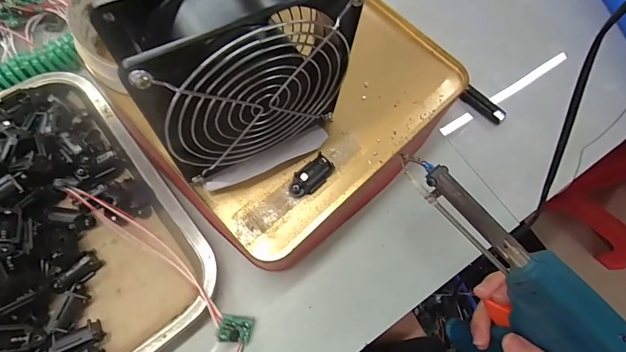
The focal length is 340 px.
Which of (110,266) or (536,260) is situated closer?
(536,260)

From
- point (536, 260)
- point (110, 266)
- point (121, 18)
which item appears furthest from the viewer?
point (110, 266)

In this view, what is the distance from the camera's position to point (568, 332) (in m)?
0.202

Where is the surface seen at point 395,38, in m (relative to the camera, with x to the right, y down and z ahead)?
(0.074, -0.122, 0.300)

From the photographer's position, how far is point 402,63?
0.955ft

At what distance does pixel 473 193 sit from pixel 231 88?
0.272m

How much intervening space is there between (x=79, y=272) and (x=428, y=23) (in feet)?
1.729

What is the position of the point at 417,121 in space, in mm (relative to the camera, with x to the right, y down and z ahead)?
(84, -44, 271)

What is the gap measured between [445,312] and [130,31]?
0.373 m

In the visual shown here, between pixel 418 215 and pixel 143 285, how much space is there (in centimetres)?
23.6

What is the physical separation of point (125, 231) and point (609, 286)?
5.075ft

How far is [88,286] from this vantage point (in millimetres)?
260

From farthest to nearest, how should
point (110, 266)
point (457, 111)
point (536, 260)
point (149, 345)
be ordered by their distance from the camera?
point (457, 111), point (110, 266), point (149, 345), point (536, 260)

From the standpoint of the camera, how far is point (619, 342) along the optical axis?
7.40 inches

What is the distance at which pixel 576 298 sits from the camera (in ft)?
0.646

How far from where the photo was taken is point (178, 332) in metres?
0.241

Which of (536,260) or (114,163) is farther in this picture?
(114,163)

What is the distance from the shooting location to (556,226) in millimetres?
1149

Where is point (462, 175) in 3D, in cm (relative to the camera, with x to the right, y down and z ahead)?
(15.0, 0.0, 33.9)

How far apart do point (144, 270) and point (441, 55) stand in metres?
0.306

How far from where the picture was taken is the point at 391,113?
0.275m

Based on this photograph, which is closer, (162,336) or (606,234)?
(162,336)

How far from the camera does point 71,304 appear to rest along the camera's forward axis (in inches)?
9.54
